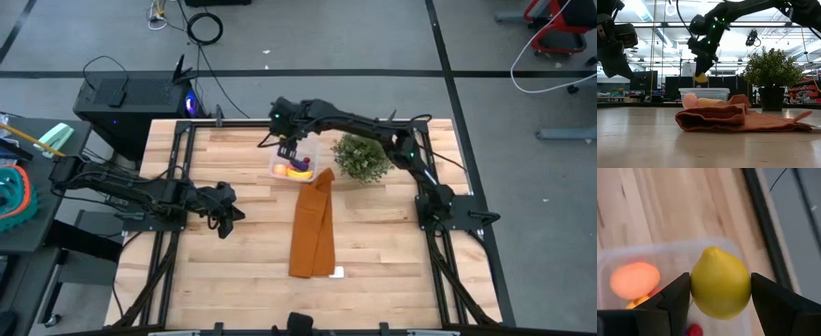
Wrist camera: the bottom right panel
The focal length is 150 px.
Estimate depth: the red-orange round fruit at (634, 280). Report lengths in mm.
184
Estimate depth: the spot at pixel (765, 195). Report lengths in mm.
280
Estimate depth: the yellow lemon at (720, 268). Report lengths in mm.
96
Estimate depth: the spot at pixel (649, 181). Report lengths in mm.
251
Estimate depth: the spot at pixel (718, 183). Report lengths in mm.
274
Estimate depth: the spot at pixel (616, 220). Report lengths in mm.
234
